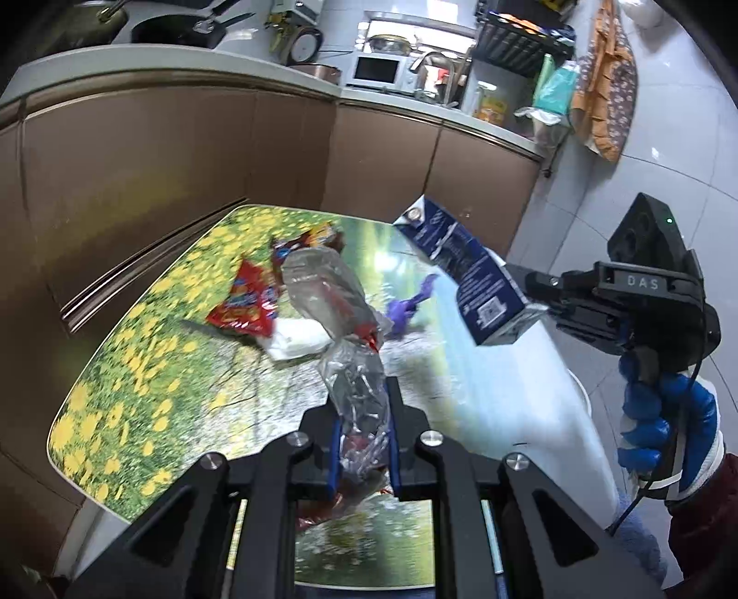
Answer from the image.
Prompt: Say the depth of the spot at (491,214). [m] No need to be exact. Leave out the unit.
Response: 1.11

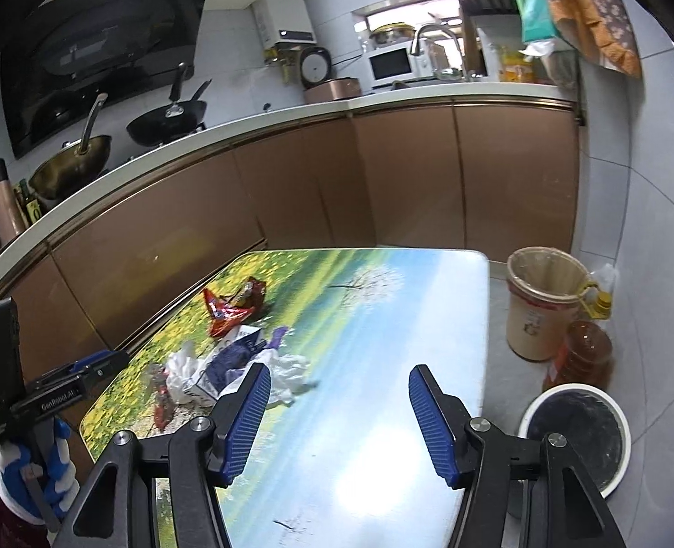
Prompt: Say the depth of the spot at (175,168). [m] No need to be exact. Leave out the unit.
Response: 0.60

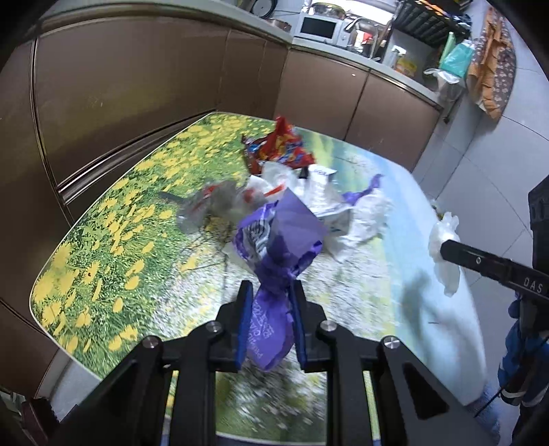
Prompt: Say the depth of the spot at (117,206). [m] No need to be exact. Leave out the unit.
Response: 0.21

